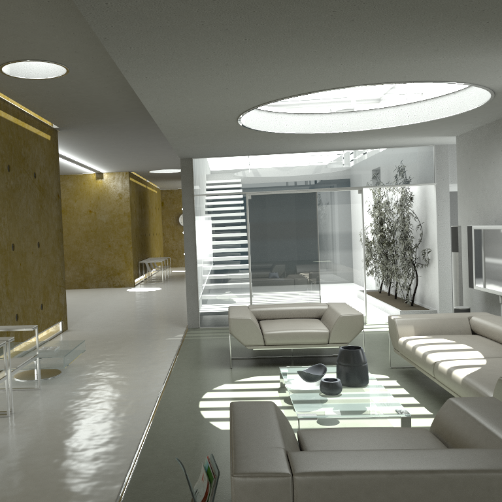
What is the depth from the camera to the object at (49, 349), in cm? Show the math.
Edges: (39, 349), (59, 348)
Physical size parallel to the image plane ≈ 22.5 cm
Apparent size = √((59 − 39)² + (349 − 348)²) = 20 px
Focal length ≈ 580 px
Distance = focal length × physical size ÷ apparent size = 580 × 22.5 ÷ 20 = 652.5 cm
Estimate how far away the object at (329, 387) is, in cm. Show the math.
Edges: (319, 387), (342, 387)
Physical size parallel to the image plane ≈ 18.5 cm
Apparent size = 342 − 319 = 23 px
Distance = focal length × physical size ÷ apparent size = 580 × 18.5 ÷ 23 = 466.5 cm
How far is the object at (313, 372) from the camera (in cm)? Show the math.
Edges: (300, 377), (326, 367)
Physical size parallel to the image plane ≈ 24.3 cm
Apparent size = √((326 − 300)² + (377 − 367)²) = 28 px
Distance = focal length × physical size ÷ apparent size = 580 × 24.3 ÷ 28 = 503.4 cm
